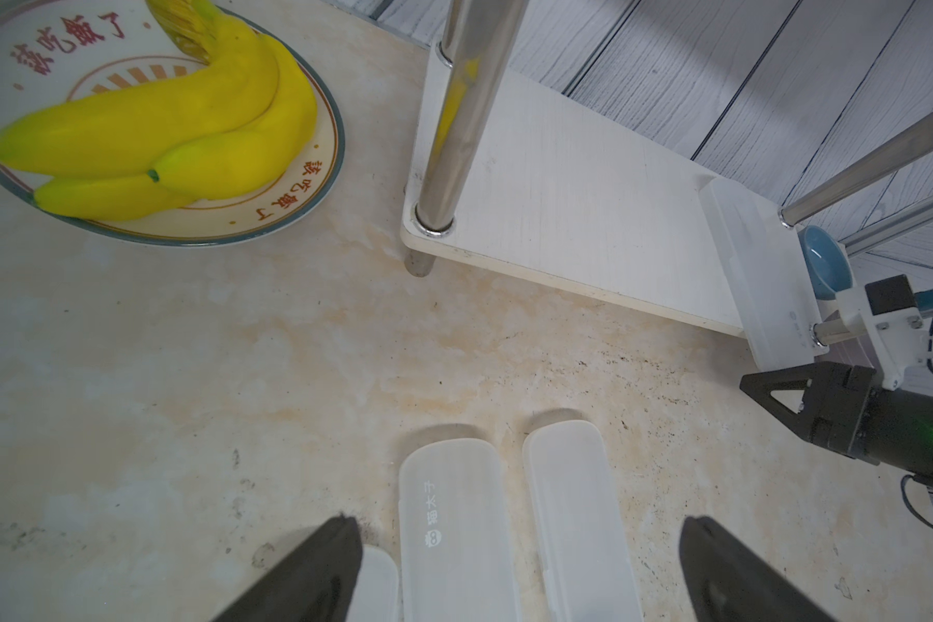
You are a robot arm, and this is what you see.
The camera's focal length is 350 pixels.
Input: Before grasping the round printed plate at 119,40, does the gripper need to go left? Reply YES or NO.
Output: YES
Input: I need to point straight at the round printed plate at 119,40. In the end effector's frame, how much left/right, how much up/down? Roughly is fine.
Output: 27 cm left / 15 cm up
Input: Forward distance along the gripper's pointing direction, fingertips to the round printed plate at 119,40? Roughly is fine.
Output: 24 cm
